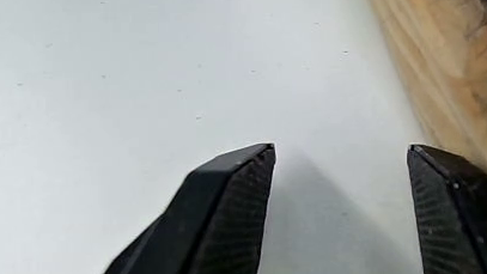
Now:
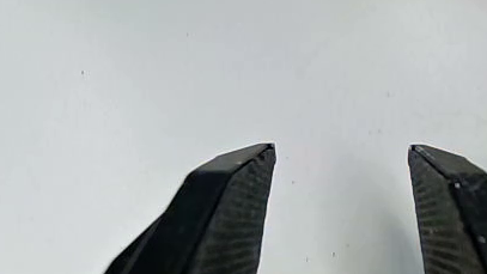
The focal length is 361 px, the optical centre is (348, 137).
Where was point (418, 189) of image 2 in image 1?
on the gripper
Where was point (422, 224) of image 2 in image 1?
on the gripper
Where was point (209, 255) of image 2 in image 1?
on the gripper
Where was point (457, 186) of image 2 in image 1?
on the gripper
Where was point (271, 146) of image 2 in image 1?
on the gripper
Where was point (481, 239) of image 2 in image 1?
on the gripper
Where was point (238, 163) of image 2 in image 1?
on the gripper
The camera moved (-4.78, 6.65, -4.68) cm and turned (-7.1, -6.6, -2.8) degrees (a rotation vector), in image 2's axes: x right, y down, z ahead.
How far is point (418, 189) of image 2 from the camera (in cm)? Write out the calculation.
In image 1: it moves with the camera, so can't triangulate
Depth ≈ 8.8 cm
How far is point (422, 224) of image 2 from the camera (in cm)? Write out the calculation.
In image 1: it moves with the camera, so can't triangulate
Depth ≈ 8.5 cm
